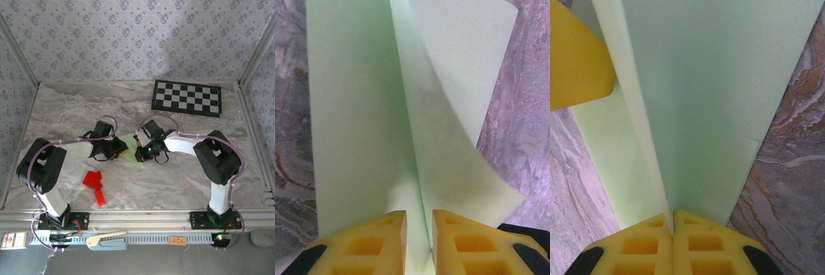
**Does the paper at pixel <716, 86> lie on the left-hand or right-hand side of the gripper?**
Should be right.

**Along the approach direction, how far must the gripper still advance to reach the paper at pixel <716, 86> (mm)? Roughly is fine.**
Approx. 11 mm.

